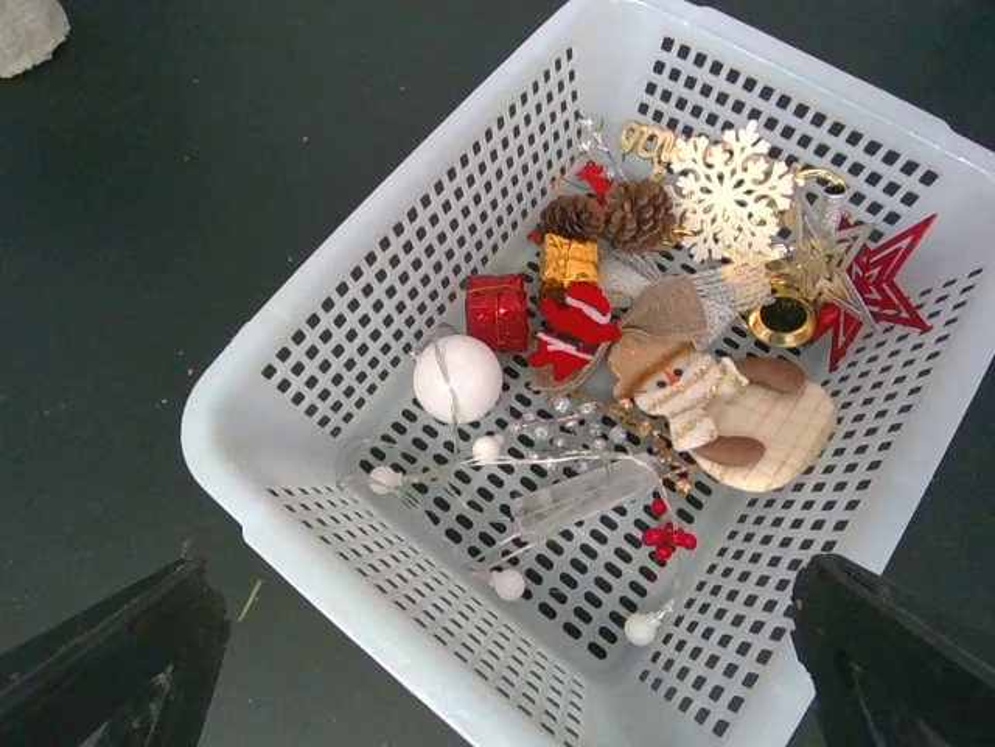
> If the gold snowflake at pixel (729,190) slid a bit rightward in the camera's view, would the room between it and the gripper become larger or smaller?
Larger.
> If the camera had to face away from the gold snowflake at pixel (729,190), which way would it rotate, right or left?
Left.
> If this photo were mirrored horizontally, which would appear on the right, the white ball at pixel (456,378) or the red star at pixel (885,288)?
The white ball.
> Seen from the camera, which direction should I sweep my arm to get from the red star at pixel (885,288) over to the pine cone at pixel (638,213): left or right?
Left.
> In Hebrew reading order, which of the white ball at pixel (456,378) or the pine cone at pixel (638,213) would be read last?
The white ball.
